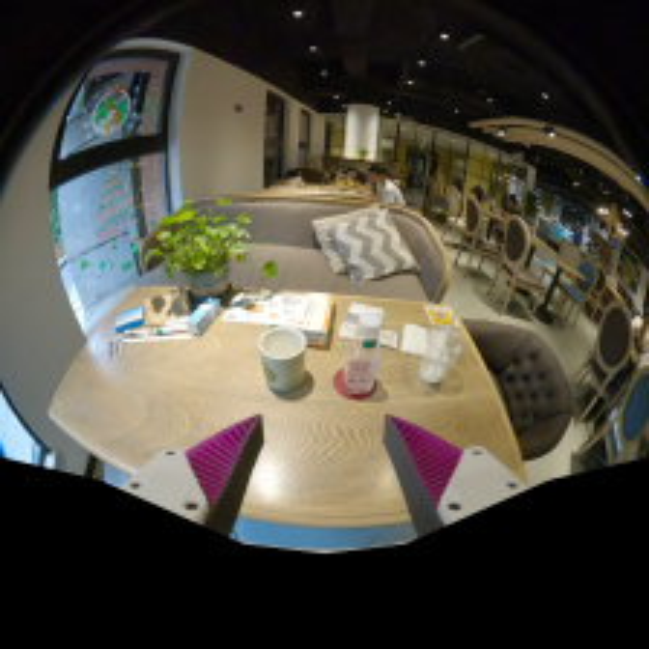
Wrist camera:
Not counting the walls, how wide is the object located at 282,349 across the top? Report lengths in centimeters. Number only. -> 8
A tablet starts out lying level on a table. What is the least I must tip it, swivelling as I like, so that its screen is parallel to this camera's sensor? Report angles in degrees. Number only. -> 52
